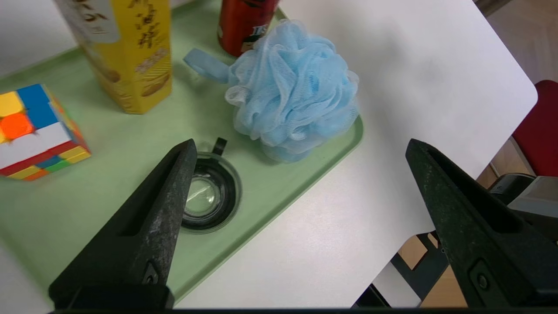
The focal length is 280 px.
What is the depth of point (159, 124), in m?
0.307
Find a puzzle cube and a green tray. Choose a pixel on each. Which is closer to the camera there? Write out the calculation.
Puzzle cube: at (43, 146), depth ~ 22.1 cm
Green tray: at (59, 207), depth ~ 26.1 cm
Depths: 22.1 < 26.1
Answer: puzzle cube
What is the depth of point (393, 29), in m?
0.457
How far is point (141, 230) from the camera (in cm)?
7.4
